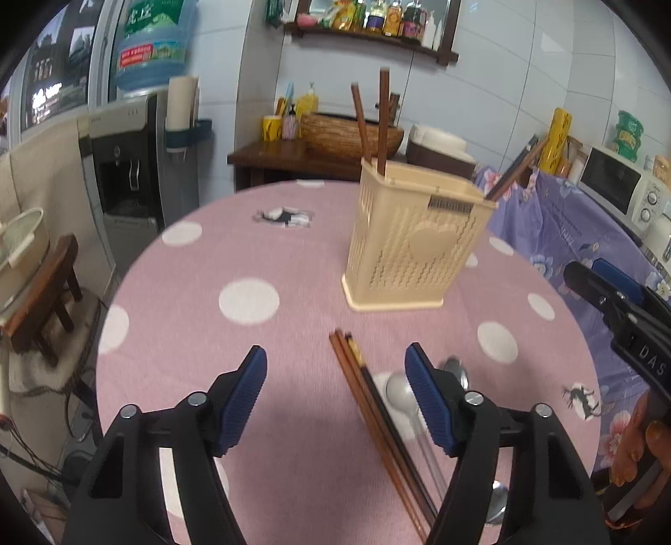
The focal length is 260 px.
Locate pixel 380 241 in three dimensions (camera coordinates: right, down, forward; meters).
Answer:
(0.042, -0.037, 0.237)

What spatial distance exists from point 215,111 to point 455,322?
0.96 m

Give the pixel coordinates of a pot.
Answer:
(25,260)

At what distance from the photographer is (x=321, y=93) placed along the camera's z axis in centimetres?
95.6

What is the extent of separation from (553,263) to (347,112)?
1.11m

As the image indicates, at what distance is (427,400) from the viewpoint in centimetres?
8.2

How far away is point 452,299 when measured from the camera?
0.34m

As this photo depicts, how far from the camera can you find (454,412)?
68 mm

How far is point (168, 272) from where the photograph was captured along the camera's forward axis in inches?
11.52

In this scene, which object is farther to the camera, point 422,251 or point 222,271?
point 222,271

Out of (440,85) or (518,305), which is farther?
(440,85)

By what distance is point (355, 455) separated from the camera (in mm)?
174

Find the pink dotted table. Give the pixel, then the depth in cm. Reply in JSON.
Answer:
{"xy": [210, 260], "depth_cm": 32.4}

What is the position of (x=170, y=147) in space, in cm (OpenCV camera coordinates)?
(-49.4, -40.0, 57.3)

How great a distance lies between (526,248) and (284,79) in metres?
1.28

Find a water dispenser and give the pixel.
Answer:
(139,168)

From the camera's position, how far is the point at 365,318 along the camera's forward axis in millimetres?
292

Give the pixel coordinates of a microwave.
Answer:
[617, 185]

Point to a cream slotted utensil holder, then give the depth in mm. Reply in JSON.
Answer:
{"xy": [415, 243], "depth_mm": 244}

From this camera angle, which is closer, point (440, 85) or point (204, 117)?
point (204, 117)

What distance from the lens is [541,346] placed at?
0.959ft

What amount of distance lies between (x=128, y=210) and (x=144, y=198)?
0.13 metres
